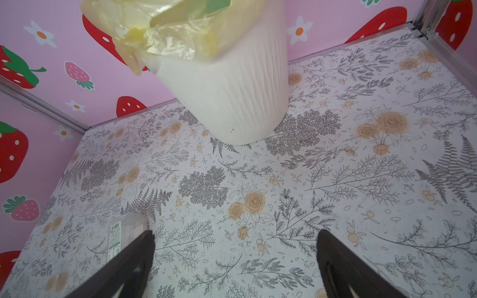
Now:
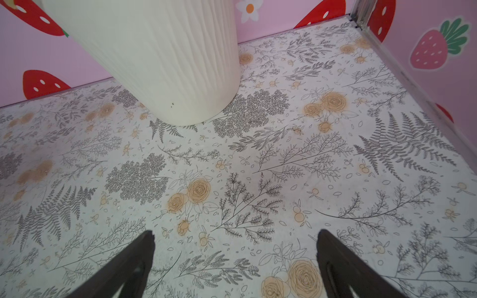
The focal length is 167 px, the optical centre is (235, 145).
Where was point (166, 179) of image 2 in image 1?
[226, 189]
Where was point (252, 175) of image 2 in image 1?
[304, 193]
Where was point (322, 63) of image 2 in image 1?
[378, 81]
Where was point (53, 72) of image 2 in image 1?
[136, 97]
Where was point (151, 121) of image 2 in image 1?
[211, 138]
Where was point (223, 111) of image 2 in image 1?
[274, 130]
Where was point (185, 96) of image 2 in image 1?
[245, 122]
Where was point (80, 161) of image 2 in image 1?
[159, 169]
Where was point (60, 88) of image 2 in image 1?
[140, 108]
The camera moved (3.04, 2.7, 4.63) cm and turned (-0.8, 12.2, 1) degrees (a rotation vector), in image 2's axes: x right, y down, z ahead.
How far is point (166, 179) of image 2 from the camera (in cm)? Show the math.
Same point in image 1: (226, 189)
Lens distortion: small
Without the rotation = (226, 189) rotated by (0.8, -12.2, -1) degrees = (190, 188)
Parallax in x = 190 - 166 = 24 px
Pixels from centre = 190 - 235 = -45 px
Depth = (focal length * move right - pixels from centre * move ahead) / parallax = (167 * 3.04 - (-45) * 4.63) / 24 = (507.68 - (-208.35)) / 24 = 716.03 / 24 = 29.8 cm
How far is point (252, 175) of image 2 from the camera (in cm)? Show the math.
Same point in image 1: (304, 193)
Lens distortion: small
Without the rotation = (304, 193) rotated by (0.8, -12.2, -1) degrees = (266, 187)
Parallax in x = 266 - 252 = 14 px
Pixels from centre = 266 - 235 = 31 px
Depth = (focal length * move right - pixels from centre * move ahead) / parallax = (167 * 3.04 - 31 * 4.63) / 14 = (507.68 - 143.53) / 14 = 364.15 / 14 = 26.0 cm
